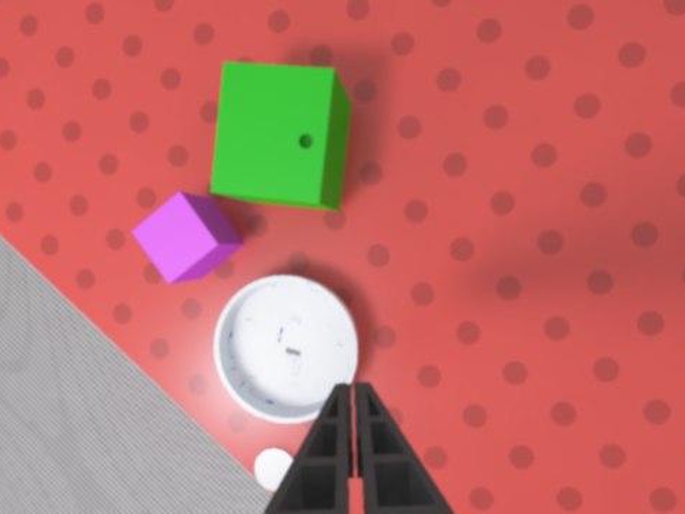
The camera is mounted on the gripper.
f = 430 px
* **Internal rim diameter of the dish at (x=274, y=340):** 7.4 cm
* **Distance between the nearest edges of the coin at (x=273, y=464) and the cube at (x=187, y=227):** 10.6 cm
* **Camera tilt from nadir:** 10°
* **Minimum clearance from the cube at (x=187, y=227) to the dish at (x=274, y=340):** 2.3 cm
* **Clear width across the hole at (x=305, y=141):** 0.7 cm
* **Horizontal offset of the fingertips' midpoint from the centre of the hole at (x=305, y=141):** 10.5 cm
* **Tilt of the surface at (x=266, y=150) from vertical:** 90°
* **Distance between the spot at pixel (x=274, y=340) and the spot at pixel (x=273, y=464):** 7.3 cm
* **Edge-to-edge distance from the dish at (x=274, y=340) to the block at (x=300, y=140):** 3.8 cm
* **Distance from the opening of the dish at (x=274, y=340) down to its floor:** 1.4 cm
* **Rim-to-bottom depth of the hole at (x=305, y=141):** 0.5 cm
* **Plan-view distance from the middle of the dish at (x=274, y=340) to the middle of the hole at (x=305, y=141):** 10.5 cm
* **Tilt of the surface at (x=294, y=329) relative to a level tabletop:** 0°
